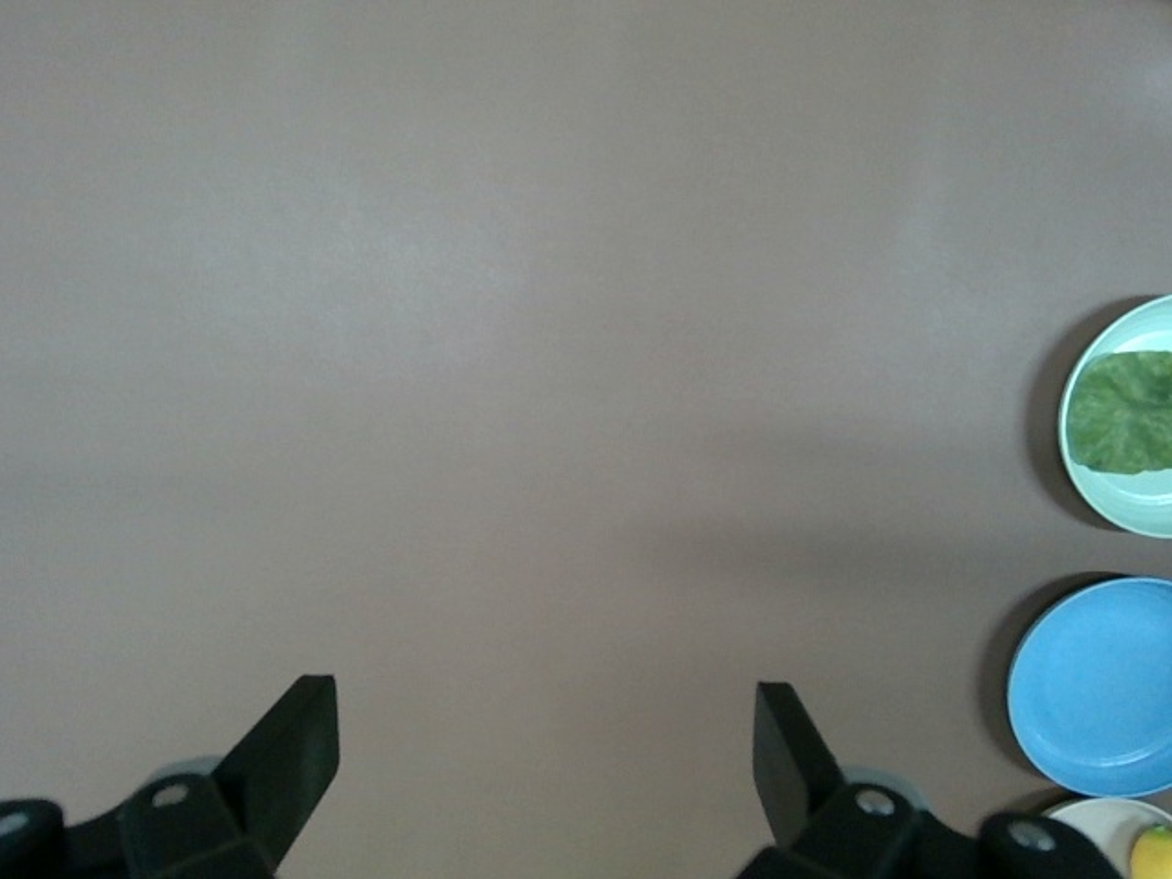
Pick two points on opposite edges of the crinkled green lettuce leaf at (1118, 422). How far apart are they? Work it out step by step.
True size ~ 9.9 cm
Edge pixels: (1118, 354), (1118, 473)
Apparent size = 473 - 354 = 119 px
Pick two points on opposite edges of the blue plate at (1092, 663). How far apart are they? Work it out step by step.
True size ~ 18.2 cm
Edge pixels: (1089, 588), (1089, 793)
Apparent size = 793 - 588 = 205 px
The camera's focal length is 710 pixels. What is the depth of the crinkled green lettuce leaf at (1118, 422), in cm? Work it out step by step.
Depth = focal length * true size / apparent size = 710 * 9.9 / 119 = 59.1 cm
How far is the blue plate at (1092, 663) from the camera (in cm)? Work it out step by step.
Depth = focal length * true size / apparent size = 710 * 18.2 / 205 = 63.0 cm
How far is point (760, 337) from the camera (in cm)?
58.2
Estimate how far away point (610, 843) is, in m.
0.645
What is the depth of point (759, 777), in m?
0.147
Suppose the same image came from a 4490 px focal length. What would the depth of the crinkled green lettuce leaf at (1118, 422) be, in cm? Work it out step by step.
Depth = focal length * true size / apparent size = 4490 * 9.9 / 119 = 373.5 cm
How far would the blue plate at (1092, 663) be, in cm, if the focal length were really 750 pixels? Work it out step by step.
Depth = focal length * true size / apparent size = 750 * 18.2 / 205 = 66.6 cm
